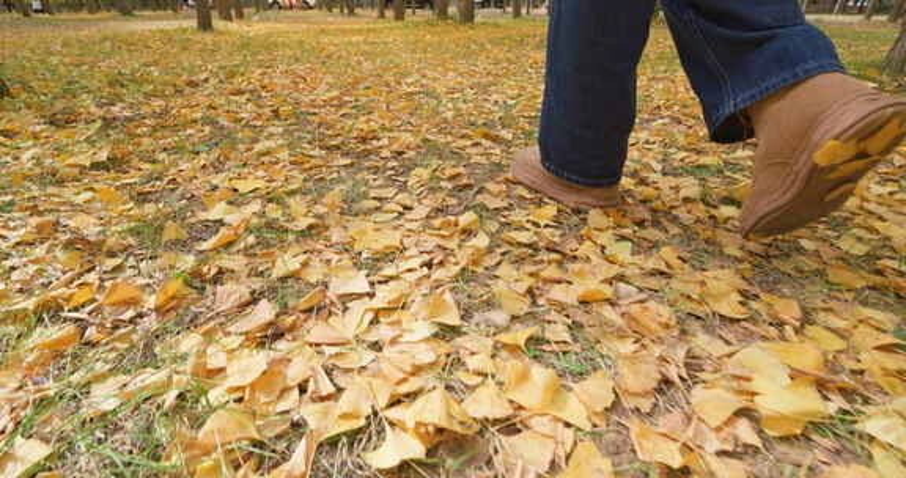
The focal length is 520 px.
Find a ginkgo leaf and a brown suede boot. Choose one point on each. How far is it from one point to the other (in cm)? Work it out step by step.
Ginkgo leaf: pixel (439, 412), depth ≈ 45.5 cm
Brown suede boot: pixel (559, 186), depth ≈ 87.3 cm
Gap in the image plane ≈ 30.5 cm
Depth gap = 87.3 - 45.5 = 41.8 cm
Distance = √(gap in the image plane² + depth gap²) = √(30.5² + 41.8²) = 51.7 cm
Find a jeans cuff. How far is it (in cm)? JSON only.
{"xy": [738, 106], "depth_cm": 67.4}
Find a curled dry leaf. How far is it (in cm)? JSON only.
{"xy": [395, 450], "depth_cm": 43.7}
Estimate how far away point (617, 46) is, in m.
0.703
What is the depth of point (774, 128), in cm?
63.4
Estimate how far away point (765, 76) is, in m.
0.643
